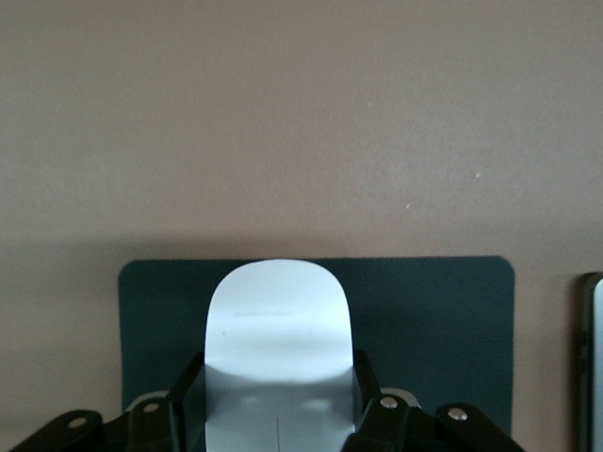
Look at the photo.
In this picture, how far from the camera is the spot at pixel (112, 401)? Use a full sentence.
The distance from the camera to the spot at pixel (112, 401) comes out to 19.4 cm.
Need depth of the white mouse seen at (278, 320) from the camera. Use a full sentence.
In camera coordinates, the white mouse seen at (278, 320) has a depth of 14.9 cm.
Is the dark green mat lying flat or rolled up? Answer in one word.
Flat
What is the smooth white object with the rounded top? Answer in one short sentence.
It is a computer mouse.
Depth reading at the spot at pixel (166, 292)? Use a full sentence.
The image puts the spot at pixel (166, 292) at a depth of 19.0 cm.
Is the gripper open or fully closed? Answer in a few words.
Open, with its fingers apart
